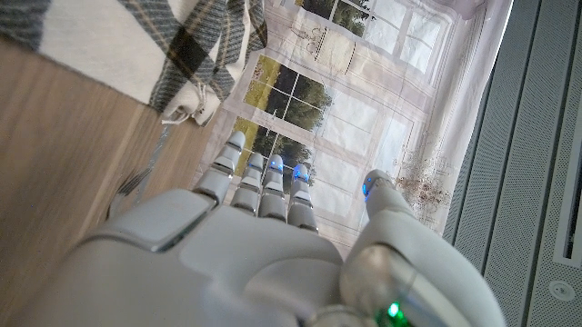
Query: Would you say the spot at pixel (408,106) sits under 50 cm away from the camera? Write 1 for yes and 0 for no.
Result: 0
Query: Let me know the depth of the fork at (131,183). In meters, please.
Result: Close to 0.270 m.
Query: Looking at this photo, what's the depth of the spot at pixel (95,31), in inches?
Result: It's about 5.8 in away.
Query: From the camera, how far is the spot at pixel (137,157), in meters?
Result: 0.264 m, roughly.
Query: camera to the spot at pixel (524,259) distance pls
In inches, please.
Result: Maybe 43.7 in.
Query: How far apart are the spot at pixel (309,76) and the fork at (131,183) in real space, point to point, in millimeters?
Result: Around 538 mm.
